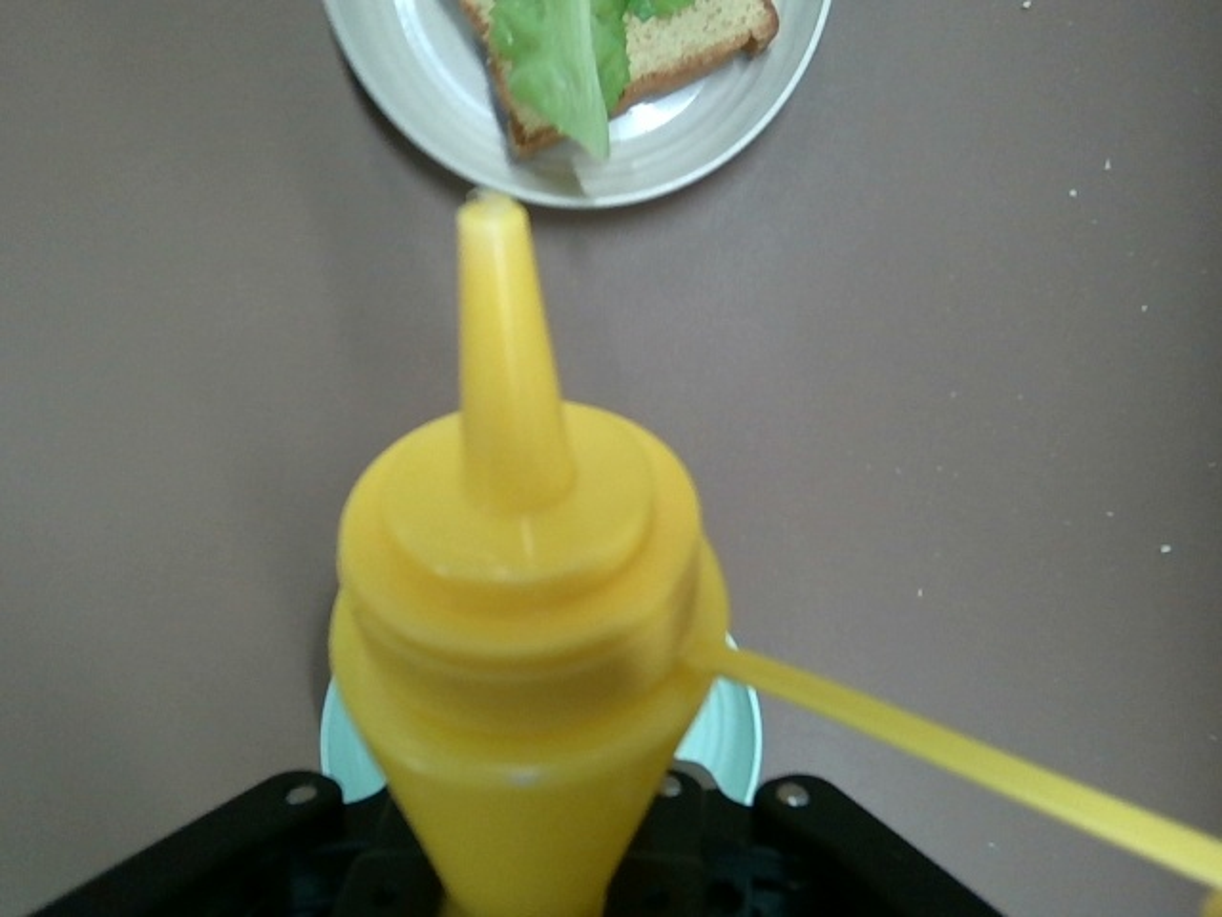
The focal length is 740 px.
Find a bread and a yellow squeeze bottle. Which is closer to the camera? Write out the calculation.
Bread: pixel (680, 46), depth ≈ 28.8 cm
Yellow squeeze bottle: pixel (531, 600), depth ≈ 7.5 cm
Depths: 7.5 < 28.8
Answer: yellow squeeze bottle
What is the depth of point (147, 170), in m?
0.303
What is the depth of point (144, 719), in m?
0.344
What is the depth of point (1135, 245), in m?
0.335
